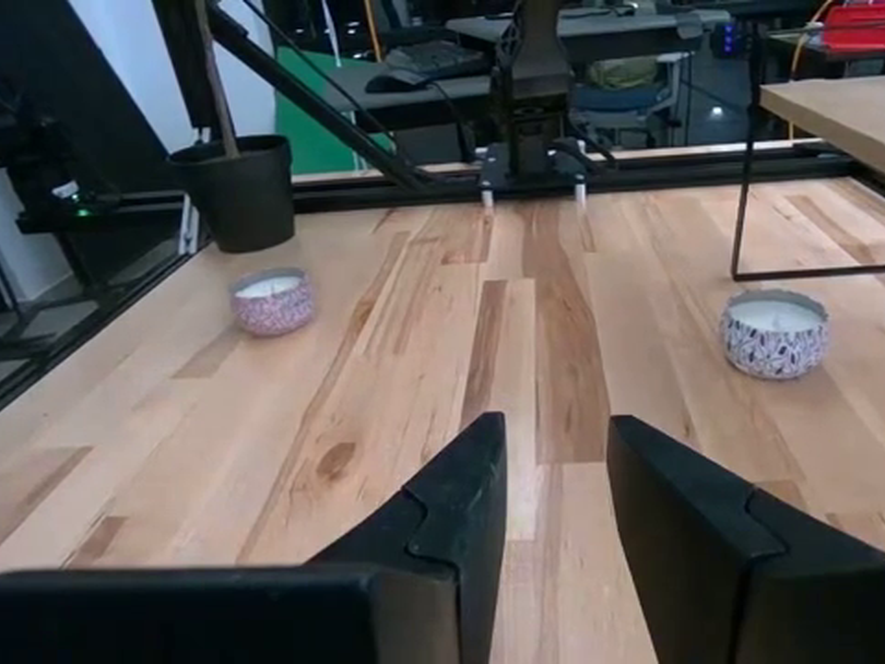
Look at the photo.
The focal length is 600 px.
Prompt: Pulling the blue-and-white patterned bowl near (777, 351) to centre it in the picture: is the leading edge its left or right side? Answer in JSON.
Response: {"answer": "left"}

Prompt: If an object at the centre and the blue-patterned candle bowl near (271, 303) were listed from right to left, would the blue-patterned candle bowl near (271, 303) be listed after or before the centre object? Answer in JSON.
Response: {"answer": "after"}

